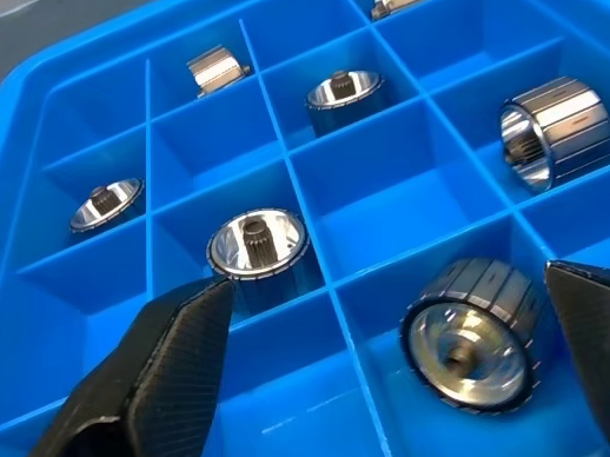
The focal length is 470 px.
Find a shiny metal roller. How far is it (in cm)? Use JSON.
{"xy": [478, 330], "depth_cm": 12.0}
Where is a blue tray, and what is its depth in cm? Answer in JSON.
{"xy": [324, 412], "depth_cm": 14.1}
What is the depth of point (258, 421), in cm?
14.3
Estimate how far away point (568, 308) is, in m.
0.10
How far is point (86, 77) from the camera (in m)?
0.22
